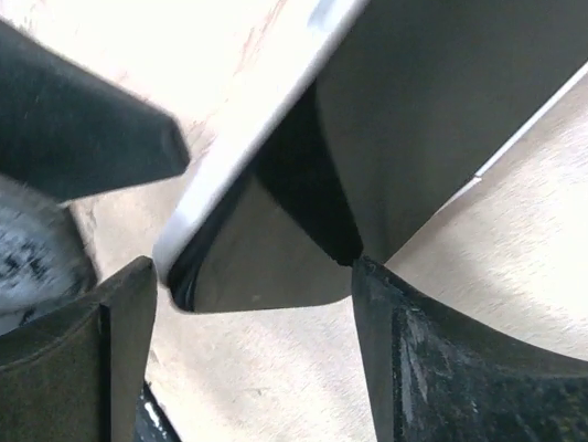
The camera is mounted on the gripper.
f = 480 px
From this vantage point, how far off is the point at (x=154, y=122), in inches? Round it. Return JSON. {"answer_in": 4}
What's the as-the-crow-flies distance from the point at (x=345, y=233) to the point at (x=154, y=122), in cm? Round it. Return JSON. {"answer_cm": 6}
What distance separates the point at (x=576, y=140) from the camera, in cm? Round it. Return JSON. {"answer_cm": 13}
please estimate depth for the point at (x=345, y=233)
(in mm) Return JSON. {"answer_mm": 136}
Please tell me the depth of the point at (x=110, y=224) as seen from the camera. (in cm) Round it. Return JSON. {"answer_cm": 26}
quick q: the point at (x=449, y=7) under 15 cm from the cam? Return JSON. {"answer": true}
